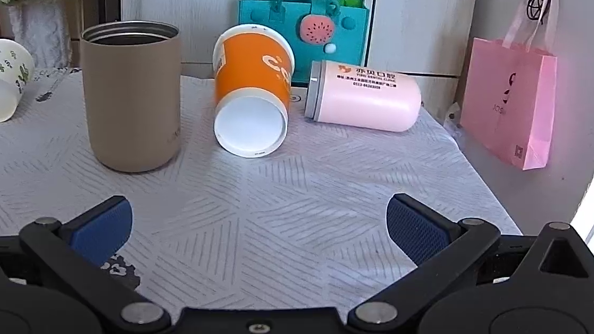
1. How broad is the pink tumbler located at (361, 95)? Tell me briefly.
5.6 centimeters wide.
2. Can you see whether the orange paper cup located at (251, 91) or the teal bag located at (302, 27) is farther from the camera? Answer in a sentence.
The teal bag is further away.
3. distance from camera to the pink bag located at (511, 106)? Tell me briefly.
Somewhere near 77.0 centimeters.
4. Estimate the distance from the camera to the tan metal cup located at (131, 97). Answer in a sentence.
The depth is 25.5 centimeters.
